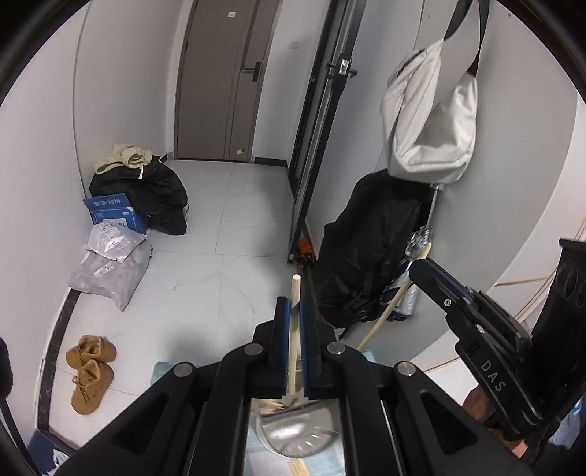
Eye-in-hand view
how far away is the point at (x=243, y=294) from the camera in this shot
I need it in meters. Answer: 1.014 m
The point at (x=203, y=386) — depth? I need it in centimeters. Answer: 6.4 cm
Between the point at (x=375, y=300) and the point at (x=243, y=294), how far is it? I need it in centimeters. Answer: 66.7 cm
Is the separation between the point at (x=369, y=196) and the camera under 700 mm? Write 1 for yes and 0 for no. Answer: 1
